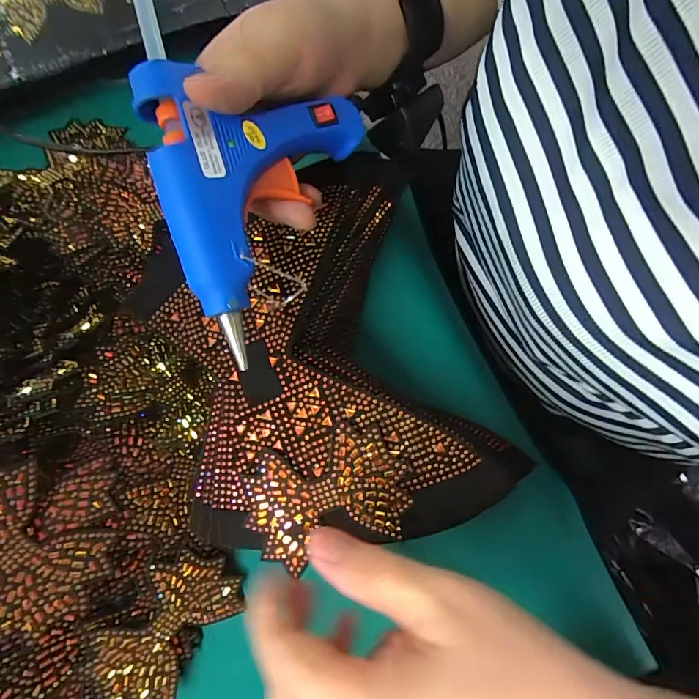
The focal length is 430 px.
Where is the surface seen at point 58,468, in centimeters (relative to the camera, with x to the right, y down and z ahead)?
(-16.0, 6.6, 23.8)

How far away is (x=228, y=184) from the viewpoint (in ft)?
0.59

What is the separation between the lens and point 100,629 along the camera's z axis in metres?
0.23

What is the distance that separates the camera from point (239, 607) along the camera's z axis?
0.26 m

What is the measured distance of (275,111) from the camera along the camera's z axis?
0.636 feet

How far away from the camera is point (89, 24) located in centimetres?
30.9

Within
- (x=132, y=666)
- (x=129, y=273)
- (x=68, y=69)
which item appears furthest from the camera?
(x=68, y=69)

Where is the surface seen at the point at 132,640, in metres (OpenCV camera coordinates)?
(-0.115, 0.154, 0.229)

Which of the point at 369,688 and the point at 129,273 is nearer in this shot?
the point at 369,688

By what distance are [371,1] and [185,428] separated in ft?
0.84

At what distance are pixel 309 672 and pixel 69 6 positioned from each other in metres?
0.44

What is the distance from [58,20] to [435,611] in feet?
1.43

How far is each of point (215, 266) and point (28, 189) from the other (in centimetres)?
19.9

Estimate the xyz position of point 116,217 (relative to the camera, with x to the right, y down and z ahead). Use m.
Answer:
(-0.146, -0.082, 0.270)

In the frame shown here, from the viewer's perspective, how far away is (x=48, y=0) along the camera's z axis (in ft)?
1.02

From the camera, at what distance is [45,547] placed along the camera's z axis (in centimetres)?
21.2

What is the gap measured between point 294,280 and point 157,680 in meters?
0.23

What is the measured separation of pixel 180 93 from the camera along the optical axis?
16.8 cm

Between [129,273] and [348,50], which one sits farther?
[129,273]

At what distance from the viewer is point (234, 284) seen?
179 mm

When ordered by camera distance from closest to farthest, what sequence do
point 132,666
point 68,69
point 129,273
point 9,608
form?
point 9,608, point 132,666, point 129,273, point 68,69

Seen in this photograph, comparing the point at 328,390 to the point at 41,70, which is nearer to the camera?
the point at 328,390

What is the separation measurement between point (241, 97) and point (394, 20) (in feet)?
0.41
